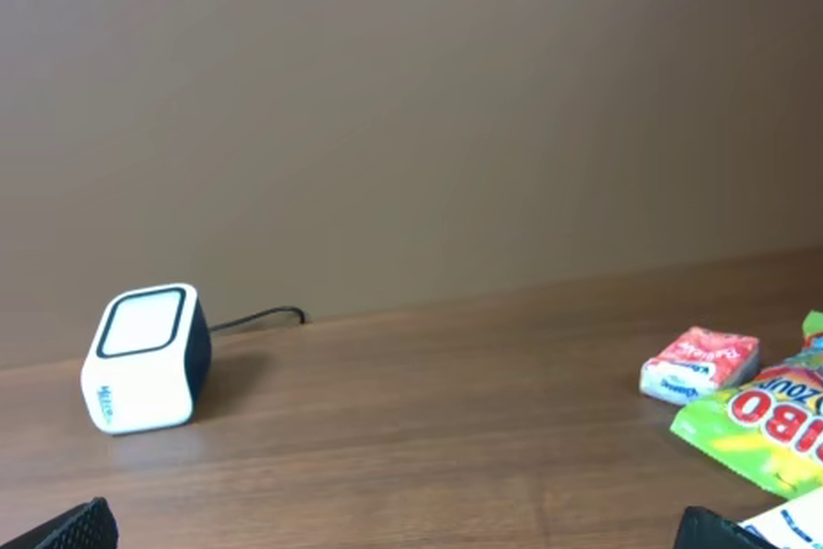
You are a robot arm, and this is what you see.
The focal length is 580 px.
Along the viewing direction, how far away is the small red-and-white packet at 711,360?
About 410 millimetres

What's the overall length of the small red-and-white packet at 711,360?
About 87 millimetres

